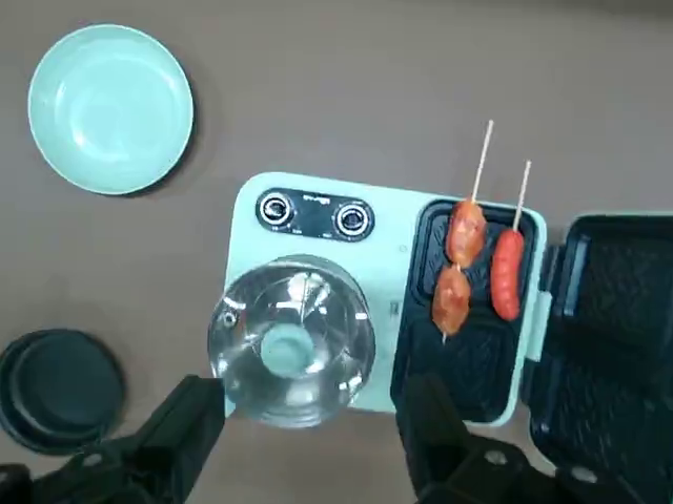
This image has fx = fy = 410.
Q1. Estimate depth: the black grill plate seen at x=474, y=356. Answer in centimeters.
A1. About 47.2 centimeters

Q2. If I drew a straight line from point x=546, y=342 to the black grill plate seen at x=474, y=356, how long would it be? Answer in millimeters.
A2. About 78 millimeters

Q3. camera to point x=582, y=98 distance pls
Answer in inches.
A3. About 19.5 inches

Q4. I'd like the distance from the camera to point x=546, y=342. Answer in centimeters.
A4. About 44.2 centimeters

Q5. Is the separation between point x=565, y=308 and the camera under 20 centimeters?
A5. No

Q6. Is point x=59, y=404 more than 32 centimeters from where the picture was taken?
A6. Yes

